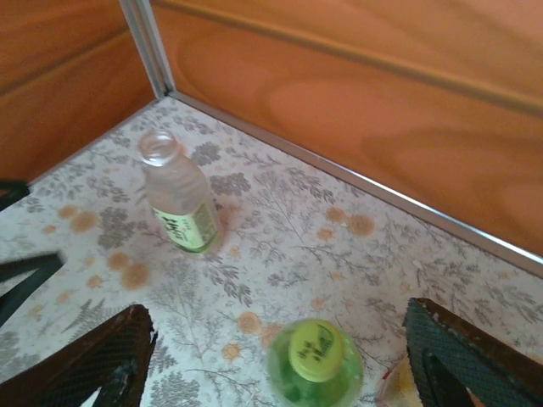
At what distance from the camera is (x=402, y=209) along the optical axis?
0.505 metres

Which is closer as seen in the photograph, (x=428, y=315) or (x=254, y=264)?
(x=428, y=315)

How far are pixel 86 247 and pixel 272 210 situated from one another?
28.6 cm

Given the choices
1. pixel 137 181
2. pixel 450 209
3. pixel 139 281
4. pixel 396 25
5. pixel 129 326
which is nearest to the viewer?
pixel 129 326

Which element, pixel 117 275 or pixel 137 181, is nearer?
pixel 117 275

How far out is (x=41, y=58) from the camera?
562mm

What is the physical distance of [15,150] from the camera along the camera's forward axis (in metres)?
0.593

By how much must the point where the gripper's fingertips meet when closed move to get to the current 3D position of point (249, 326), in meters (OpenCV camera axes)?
(-0.030, 0.115, 0.311)

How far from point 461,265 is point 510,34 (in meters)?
0.276

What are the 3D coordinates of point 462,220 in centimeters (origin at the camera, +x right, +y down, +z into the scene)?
(29.0, 2.2, 50.0)

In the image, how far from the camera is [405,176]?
0.518m

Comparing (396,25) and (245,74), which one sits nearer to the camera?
(396,25)

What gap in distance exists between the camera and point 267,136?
2.075ft

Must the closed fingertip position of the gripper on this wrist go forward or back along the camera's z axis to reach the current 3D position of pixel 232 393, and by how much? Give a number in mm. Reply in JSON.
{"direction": "forward", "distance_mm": 266}

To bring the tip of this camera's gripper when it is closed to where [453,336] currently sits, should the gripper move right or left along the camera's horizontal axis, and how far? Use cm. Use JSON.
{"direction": "right", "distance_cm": 3.7}

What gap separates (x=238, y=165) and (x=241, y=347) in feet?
0.998

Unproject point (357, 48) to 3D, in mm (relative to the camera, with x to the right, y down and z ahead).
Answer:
(111, -206, 429)

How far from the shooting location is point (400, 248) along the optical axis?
0.461 metres

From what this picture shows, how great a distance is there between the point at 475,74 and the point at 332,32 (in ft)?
0.602

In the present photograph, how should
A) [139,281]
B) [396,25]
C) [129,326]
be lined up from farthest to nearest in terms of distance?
1. [139,281]
2. [396,25]
3. [129,326]

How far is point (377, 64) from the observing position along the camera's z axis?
0.427 metres

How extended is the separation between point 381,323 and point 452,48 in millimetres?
324

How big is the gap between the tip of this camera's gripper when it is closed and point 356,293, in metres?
0.354

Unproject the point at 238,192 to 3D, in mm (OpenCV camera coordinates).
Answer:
(-55, -24, 541)

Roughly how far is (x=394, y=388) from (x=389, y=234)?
0.782 ft

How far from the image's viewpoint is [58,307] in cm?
43.6

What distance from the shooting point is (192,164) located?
362 mm
